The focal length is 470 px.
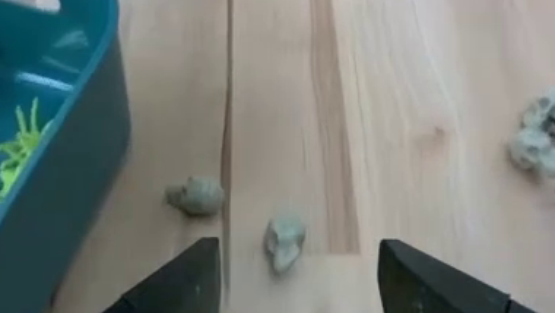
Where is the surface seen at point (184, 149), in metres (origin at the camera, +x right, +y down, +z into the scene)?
(-0.034, -0.002, 0.172)

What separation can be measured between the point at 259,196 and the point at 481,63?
10.8 centimetres

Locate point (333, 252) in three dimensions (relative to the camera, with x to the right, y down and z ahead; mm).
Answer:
(18, 32, 155)

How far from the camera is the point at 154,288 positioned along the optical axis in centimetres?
7.6

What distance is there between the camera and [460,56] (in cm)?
19.8

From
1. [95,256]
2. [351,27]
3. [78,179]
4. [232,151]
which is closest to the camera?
[78,179]

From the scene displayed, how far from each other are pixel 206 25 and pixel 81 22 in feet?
0.205

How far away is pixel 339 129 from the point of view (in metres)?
0.179

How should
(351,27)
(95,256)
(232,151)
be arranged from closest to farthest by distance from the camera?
1. (95,256)
2. (232,151)
3. (351,27)

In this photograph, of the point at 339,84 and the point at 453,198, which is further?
the point at 339,84

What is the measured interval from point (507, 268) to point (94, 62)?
0.459ft

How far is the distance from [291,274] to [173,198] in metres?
0.048

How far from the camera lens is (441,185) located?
169 millimetres

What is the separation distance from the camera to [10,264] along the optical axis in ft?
0.348

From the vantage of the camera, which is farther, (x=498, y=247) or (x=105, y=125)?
(x=498, y=247)

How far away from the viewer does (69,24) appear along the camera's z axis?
153mm

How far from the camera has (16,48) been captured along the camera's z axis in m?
0.171

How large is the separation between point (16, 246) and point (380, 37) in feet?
0.517

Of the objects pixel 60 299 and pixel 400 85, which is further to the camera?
pixel 400 85

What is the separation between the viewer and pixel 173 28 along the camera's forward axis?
0.200 metres

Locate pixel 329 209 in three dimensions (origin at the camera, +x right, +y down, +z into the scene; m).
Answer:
(0.018, 0.018, 0.163)

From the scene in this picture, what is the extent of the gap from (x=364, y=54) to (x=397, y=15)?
28 millimetres

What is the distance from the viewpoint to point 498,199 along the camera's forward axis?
16.7cm
